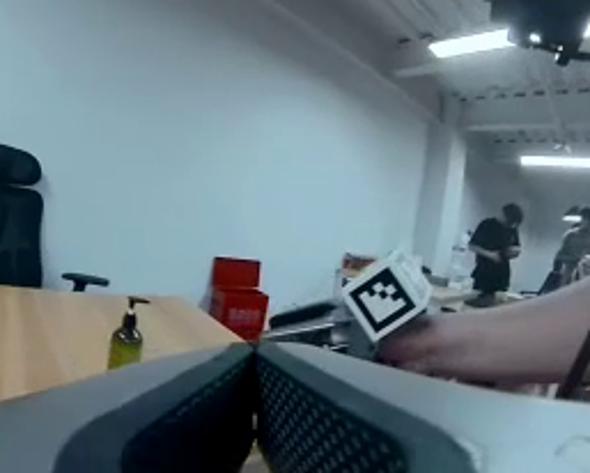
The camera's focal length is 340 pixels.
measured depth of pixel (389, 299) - 348 millimetres
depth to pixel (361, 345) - 371 millimetres
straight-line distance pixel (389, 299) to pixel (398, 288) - 15 millimetres
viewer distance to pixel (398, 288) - 345 millimetres
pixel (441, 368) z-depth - 368 millimetres
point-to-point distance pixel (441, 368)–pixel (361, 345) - 95 millimetres
